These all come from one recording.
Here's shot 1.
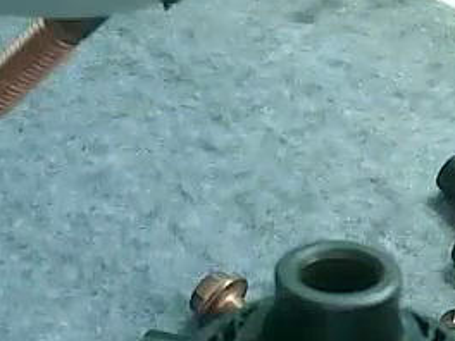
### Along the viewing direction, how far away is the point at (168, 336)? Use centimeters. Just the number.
24.0

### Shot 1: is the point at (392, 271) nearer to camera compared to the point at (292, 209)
Yes.

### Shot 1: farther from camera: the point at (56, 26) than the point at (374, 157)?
No.

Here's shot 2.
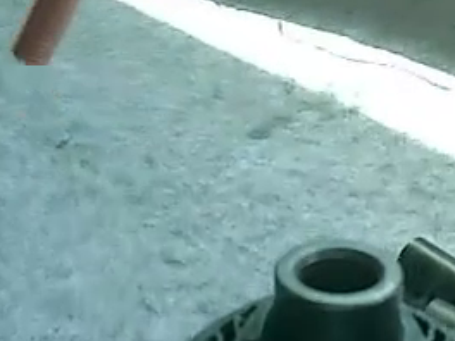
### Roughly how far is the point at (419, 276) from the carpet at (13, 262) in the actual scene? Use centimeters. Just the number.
16.1

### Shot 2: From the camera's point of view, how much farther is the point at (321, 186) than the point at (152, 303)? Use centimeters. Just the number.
4.8

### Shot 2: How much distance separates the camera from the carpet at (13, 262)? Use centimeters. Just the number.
32.9

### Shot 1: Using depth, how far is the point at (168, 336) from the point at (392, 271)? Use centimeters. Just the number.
13.6

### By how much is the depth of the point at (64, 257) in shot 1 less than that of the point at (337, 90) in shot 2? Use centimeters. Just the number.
14.0

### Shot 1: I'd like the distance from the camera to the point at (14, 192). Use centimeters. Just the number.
30.0

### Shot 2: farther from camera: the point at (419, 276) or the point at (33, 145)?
point at (33, 145)

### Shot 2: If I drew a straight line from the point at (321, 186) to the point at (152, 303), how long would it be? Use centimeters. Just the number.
9.4

